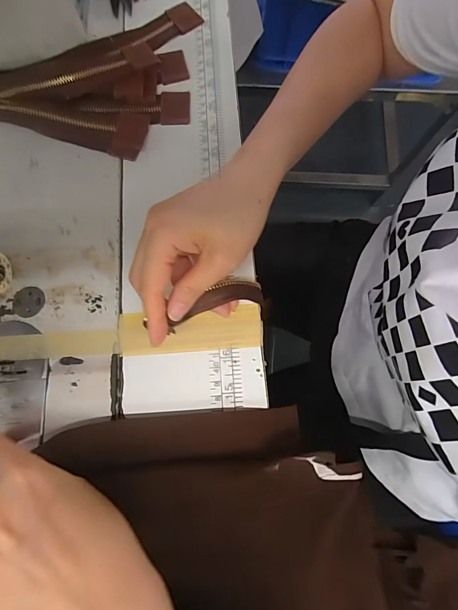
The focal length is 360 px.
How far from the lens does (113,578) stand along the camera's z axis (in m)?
0.18

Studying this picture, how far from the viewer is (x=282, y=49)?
588mm

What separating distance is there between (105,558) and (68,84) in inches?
13.52

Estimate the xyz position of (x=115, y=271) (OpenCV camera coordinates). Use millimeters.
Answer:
(-91, -28, 282)

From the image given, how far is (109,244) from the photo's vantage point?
0.935 feet

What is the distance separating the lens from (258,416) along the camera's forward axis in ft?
0.87

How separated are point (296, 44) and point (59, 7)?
476 millimetres

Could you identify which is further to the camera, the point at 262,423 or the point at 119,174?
the point at 119,174

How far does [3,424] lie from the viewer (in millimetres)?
260

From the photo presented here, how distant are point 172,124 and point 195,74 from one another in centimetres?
5.8

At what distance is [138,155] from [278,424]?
9.56 inches

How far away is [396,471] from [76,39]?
516mm

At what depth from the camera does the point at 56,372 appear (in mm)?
268

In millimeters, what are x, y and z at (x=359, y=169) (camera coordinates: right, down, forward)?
(356, -377, 956)

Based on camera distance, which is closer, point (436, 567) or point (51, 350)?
point (51, 350)

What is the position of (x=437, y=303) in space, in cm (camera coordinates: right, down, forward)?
(10.1, -0.2, 17.9)

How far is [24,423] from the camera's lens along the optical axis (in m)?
0.26

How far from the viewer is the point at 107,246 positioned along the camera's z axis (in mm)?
284

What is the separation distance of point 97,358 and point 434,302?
0.22m

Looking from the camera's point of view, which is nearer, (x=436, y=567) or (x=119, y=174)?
(x=119, y=174)

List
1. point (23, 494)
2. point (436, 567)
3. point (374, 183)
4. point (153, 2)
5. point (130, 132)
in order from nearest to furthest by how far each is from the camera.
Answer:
point (23, 494) → point (130, 132) → point (153, 2) → point (436, 567) → point (374, 183)

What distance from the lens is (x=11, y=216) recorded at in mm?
289

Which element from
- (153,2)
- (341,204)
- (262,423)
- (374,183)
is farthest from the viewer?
(341,204)
